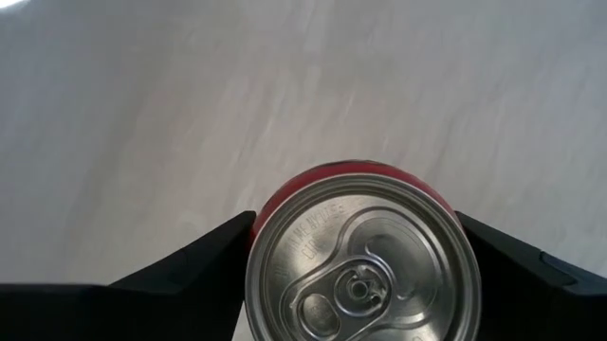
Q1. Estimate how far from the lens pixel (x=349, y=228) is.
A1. Around 0.071 meters

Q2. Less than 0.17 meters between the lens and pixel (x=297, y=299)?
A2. Yes

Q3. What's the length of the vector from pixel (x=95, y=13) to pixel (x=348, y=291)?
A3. Around 0.284 meters

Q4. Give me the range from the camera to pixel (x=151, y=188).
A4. Around 0.217 meters

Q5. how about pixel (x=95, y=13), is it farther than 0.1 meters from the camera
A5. Yes

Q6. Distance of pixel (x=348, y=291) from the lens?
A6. Around 0.069 meters

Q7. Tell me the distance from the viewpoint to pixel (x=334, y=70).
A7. Around 0.212 meters

